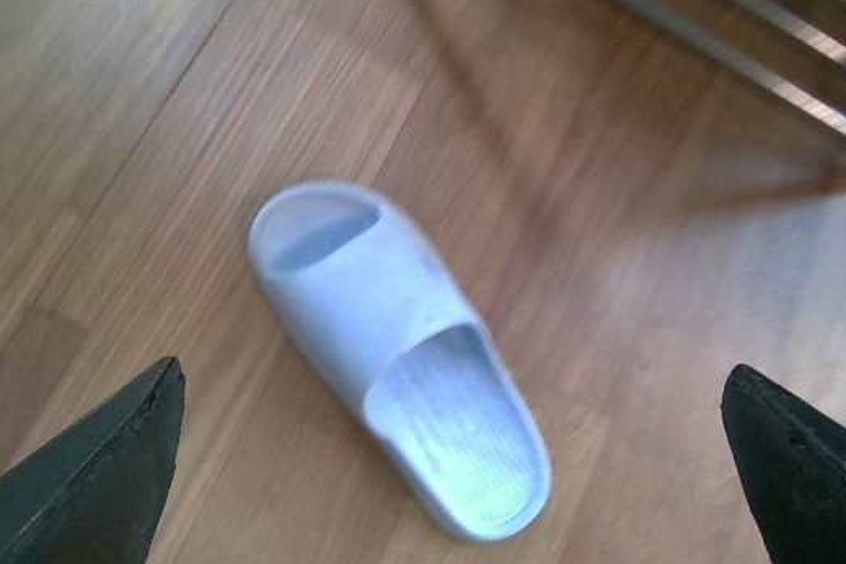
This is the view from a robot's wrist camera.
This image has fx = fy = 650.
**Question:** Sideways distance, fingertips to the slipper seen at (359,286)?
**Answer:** 3.1 centimetres left, approximately.

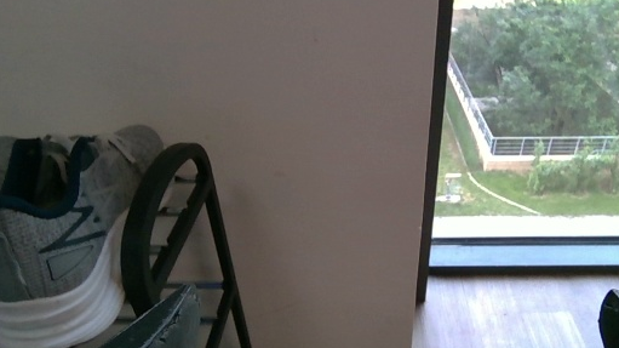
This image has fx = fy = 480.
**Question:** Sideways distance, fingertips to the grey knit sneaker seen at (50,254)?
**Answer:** 22.4 centimetres left, approximately.

